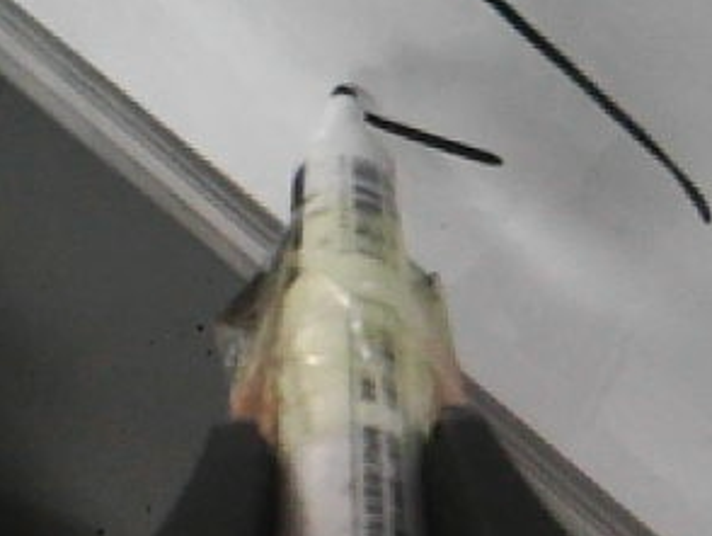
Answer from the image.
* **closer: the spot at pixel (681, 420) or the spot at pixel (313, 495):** the spot at pixel (313, 495)
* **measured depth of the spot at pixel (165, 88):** 22.8 cm
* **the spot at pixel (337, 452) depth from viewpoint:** 10.6 cm
